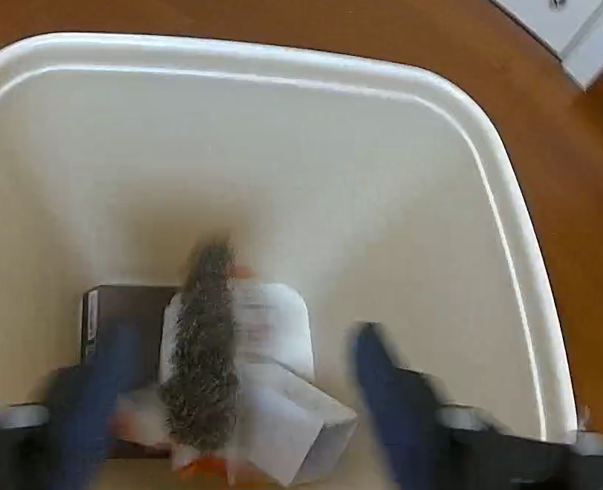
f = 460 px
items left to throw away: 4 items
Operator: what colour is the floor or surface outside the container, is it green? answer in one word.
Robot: brown
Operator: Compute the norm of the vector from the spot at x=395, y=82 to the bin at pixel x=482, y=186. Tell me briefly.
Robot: 6.8 cm
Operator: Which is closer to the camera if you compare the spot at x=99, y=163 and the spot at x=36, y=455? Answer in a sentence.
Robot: That would be the spot at x=36, y=455.
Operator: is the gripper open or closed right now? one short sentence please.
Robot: the gripper is open.
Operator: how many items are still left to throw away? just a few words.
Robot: 4 items left
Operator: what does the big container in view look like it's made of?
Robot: cream-coloured plastic
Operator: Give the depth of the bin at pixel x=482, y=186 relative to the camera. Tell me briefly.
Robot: Around 21.4 cm.
